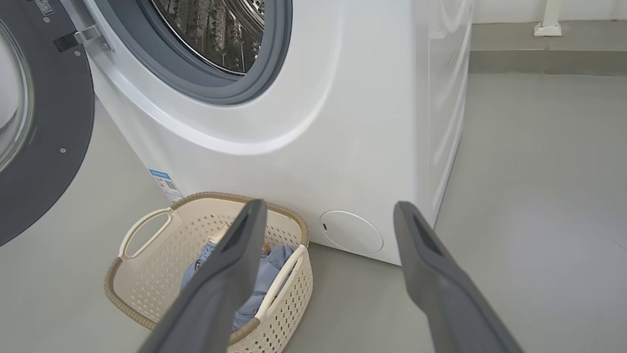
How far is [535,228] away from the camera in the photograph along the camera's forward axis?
0.516 metres

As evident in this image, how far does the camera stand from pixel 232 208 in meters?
0.561

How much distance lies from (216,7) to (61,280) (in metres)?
0.626

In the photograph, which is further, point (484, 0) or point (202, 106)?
point (484, 0)

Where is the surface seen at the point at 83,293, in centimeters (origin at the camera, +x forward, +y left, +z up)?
(63.3, 43.9, -22.3)

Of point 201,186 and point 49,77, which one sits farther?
point 201,186

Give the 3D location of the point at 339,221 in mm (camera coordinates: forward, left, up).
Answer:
(492, -38, -66)

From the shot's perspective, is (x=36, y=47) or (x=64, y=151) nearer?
(x=36, y=47)

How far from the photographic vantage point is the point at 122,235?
0.736 m

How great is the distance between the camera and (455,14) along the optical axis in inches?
15.88

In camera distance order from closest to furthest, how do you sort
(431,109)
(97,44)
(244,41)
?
1. (431,109)
2. (97,44)
3. (244,41)

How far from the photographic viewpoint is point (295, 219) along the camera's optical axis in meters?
0.479

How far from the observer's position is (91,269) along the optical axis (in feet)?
2.220

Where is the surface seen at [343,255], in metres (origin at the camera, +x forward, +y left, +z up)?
(0.563, -0.050, -0.133)

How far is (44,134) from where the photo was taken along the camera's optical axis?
0.456m

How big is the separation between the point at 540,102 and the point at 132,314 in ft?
2.985

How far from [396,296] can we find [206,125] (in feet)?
1.265

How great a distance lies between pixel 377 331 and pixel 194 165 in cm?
39.7

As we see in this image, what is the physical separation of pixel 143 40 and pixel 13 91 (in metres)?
0.181

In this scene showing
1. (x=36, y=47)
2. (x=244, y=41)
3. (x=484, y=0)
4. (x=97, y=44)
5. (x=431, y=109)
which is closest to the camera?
(x=431, y=109)

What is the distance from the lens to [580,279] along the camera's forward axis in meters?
0.443

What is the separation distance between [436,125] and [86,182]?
3.255ft

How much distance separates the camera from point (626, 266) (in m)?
0.438
